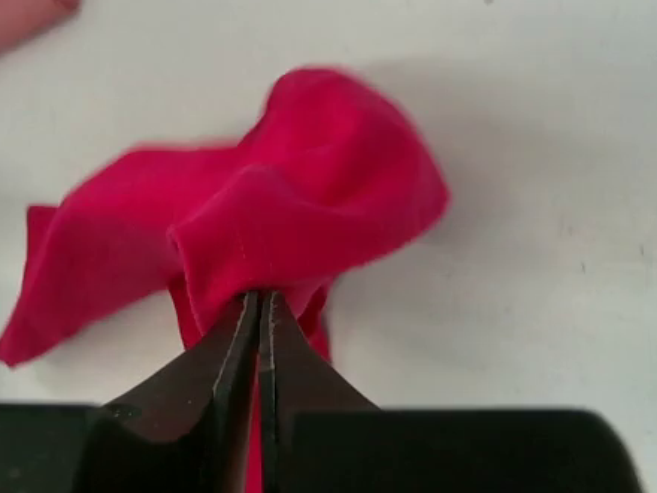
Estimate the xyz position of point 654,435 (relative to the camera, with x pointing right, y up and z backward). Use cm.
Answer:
(17.0, -9.9, -31.7)

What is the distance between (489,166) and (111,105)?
0.375 meters

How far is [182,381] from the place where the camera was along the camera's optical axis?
8.5 cm

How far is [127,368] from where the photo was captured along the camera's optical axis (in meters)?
0.515

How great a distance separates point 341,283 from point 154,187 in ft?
0.503

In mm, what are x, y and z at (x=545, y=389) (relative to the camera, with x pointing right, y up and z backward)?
(124, -82, -345)

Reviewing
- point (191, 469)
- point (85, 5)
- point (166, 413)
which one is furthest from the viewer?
point (85, 5)

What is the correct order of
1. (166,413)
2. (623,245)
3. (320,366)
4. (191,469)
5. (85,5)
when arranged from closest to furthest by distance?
1. (191,469)
2. (166,413)
3. (320,366)
4. (623,245)
5. (85,5)

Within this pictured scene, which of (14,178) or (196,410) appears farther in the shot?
(14,178)

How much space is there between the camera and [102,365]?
0.532m

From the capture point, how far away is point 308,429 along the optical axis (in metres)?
0.033

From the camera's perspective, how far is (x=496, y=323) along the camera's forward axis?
1.185 feet

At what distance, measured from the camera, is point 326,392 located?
0.083 m

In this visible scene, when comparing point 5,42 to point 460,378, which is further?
point 5,42

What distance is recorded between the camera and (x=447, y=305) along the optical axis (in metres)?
0.377

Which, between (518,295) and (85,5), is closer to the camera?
(518,295)

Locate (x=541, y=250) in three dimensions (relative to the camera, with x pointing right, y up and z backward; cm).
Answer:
(12.4, -0.2, -35.2)

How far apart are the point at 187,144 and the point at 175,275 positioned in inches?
4.57

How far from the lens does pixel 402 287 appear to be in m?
0.393

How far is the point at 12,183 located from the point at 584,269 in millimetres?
585

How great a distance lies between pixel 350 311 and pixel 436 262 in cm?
7.0

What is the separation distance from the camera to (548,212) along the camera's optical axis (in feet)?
1.154

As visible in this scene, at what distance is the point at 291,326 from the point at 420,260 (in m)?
0.282
